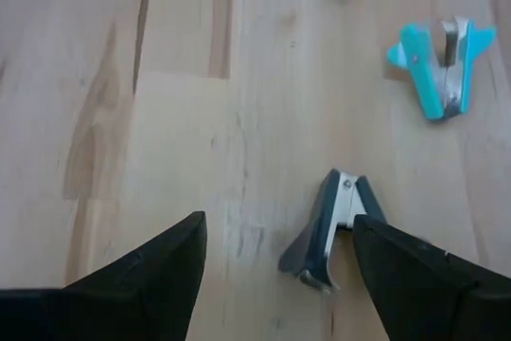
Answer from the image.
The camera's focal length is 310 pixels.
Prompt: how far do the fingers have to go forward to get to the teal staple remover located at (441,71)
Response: The remaining forward travel before the fingers are even with the teal staple remover located at (441,71) is 7.6 cm.

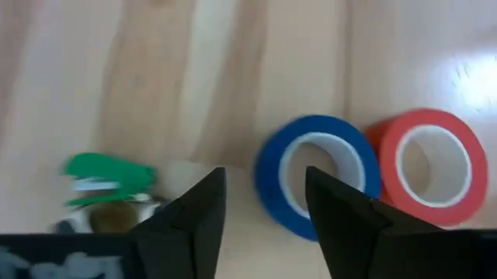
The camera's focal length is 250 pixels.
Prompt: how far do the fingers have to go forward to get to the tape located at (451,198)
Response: The remaining forward travel before the fingers are even with the tape located at (451,198) is 1.3 cm.

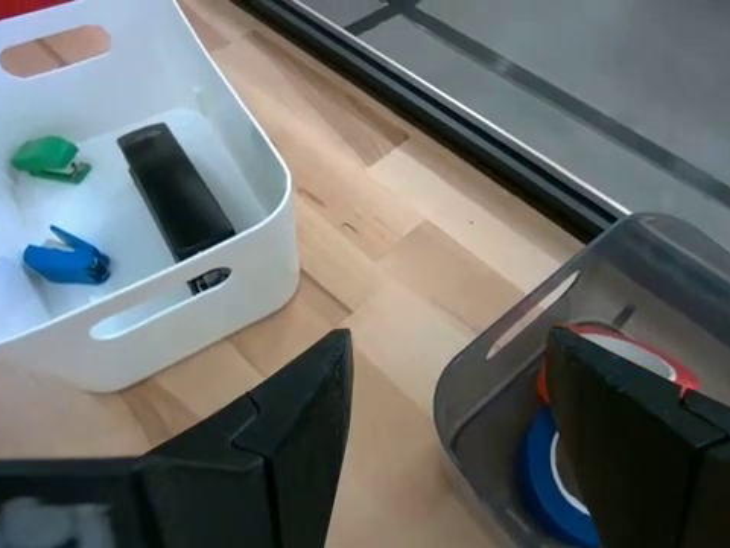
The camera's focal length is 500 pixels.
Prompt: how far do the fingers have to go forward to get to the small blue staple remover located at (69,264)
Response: The remaining forward travel before the fingers are even with the small blue staple remover located at (69,264) is 14.5 cm.

